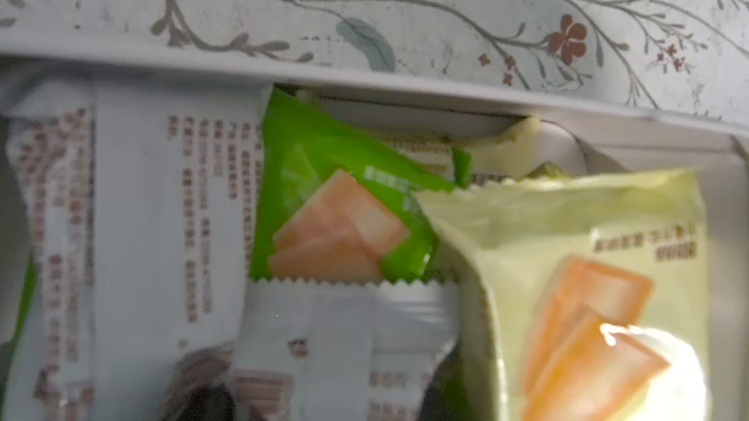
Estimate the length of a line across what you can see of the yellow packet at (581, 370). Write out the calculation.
Real span: about 4.7 cm
Endpoints: (463, 379), (706, 361)
Span in pixels = sqrt((706 - 463)^2 + (379 - 361)^2) = 244 px
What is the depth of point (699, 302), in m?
0.09
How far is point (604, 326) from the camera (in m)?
0.08
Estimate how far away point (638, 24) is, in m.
0.17
